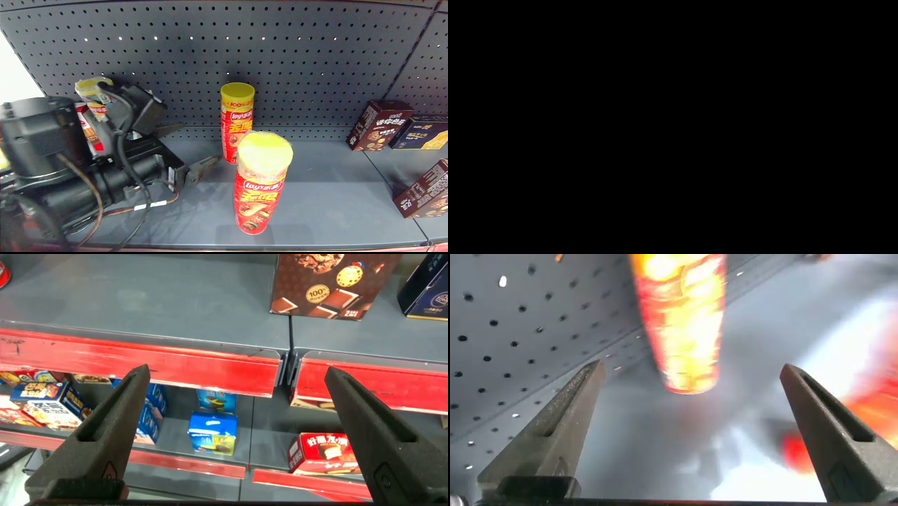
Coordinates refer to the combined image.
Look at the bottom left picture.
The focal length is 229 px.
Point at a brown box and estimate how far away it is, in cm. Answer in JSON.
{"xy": [329, 282], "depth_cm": 19.7}
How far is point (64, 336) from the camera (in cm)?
22.4
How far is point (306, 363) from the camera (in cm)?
20.3
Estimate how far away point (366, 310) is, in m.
0.21
